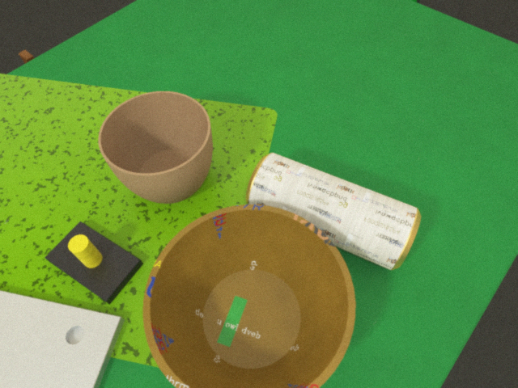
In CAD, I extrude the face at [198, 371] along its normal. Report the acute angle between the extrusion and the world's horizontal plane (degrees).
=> 30
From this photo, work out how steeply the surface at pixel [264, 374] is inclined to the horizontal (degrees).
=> 55
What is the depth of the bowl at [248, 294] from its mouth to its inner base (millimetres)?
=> 51
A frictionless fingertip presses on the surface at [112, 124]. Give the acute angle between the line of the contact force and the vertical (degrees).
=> 89
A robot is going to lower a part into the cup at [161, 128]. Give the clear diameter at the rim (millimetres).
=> 87
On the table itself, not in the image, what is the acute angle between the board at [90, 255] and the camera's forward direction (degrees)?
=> 56
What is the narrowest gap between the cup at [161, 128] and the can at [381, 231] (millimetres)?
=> 40
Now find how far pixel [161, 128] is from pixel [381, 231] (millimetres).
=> 223
